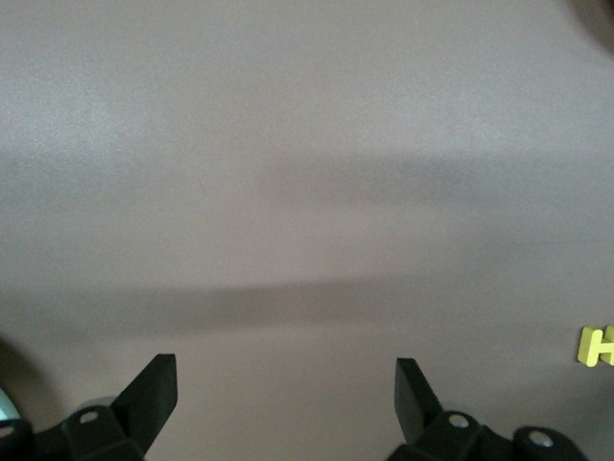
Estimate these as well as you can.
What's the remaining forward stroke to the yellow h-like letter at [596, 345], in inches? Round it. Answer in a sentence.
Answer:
Only counting the approach direction, the yellow h-like letter at [596, 345] is forward of the fingertip plane by 5 in.
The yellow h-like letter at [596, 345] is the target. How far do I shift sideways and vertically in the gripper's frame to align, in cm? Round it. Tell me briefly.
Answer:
Shift 23 cm to the right and 3 cm down.
